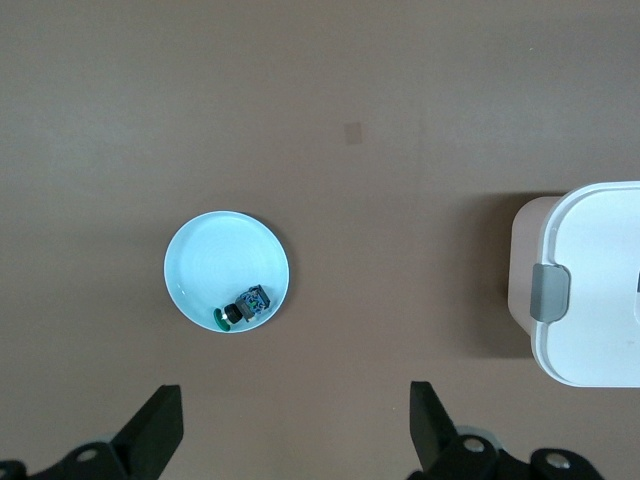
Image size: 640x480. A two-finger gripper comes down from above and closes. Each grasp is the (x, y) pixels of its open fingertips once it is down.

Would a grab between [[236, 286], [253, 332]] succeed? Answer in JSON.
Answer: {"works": true}

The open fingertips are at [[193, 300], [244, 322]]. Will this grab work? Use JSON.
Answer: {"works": false, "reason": "too_narrow"}

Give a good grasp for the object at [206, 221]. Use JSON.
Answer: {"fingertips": [[241, 284], [275, 319]]}

